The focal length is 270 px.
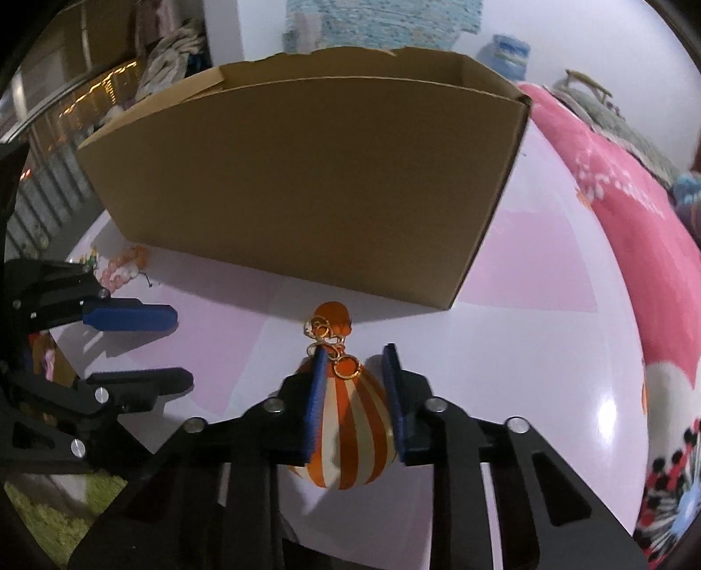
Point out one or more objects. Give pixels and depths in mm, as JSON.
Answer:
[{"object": "printed orange balloon", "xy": [351, 439], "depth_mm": 104}]

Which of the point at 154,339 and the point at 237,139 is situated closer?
the point at 237,139

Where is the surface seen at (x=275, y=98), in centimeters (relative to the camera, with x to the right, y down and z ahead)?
(-2.4, -5.9, 6.9)

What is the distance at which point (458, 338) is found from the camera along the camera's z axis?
0.424ft

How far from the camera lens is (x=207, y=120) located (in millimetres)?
79

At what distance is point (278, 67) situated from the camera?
22.5 centimetres

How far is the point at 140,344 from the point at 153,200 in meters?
0.093

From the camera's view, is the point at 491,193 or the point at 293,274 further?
the point at 293,274

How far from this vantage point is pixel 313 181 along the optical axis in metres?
0.096

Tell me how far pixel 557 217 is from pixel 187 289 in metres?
0.289

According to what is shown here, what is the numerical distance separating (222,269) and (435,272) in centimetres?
13.3

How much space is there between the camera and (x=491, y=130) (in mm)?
60

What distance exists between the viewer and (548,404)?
0.098 metres

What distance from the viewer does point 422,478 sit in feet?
0.298

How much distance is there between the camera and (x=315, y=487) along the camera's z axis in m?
0.091

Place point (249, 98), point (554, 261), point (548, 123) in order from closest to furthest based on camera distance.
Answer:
1. point (249, 98)
2. point (554, 261)
3. point (548, 123)

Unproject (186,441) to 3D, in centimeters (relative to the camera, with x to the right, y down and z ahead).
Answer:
(-4.7, 4.4, 5.7)

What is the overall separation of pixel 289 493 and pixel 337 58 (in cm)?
34.5
